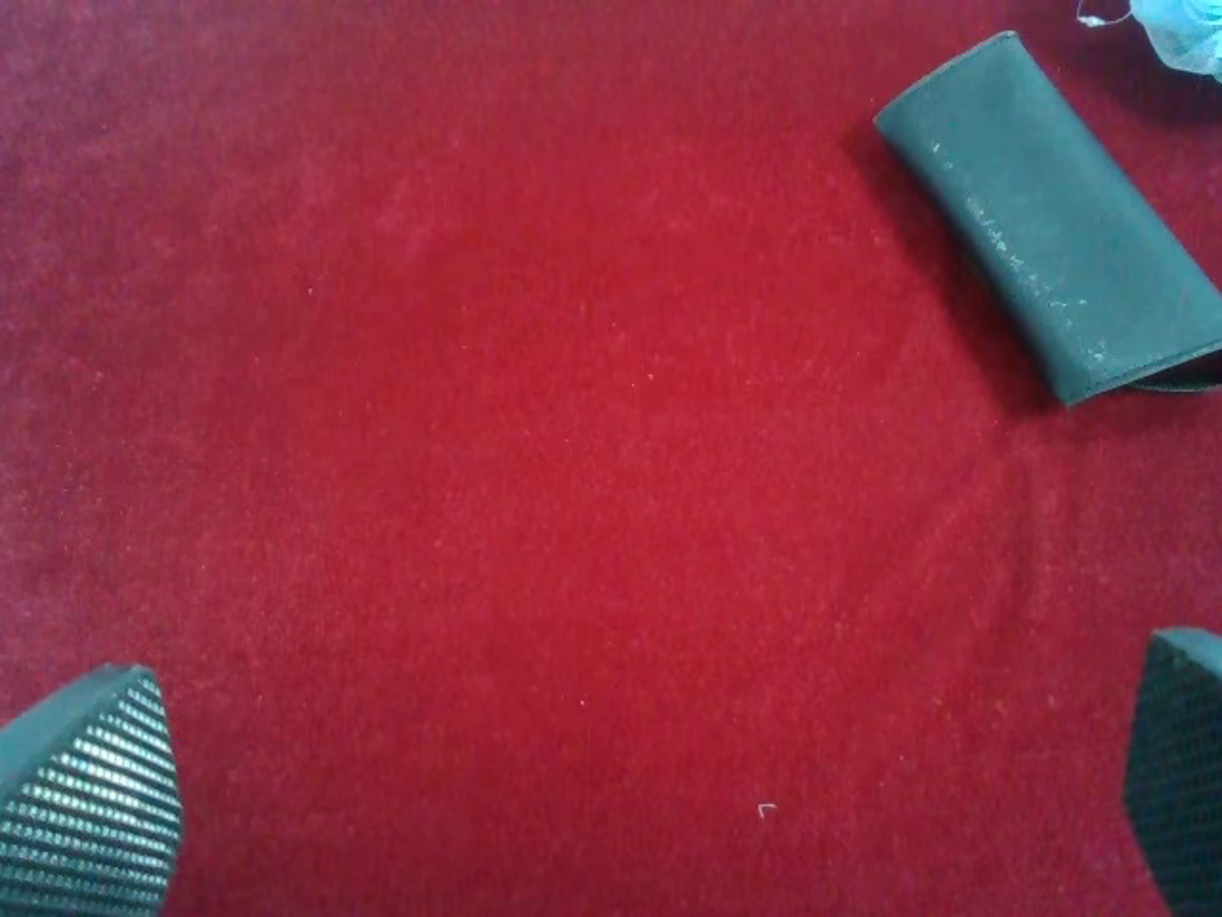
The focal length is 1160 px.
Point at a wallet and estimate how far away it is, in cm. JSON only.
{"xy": [1051, 216], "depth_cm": 44.5}
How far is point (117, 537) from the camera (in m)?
0.409
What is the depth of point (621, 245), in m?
0.484
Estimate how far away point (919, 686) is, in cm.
37.8
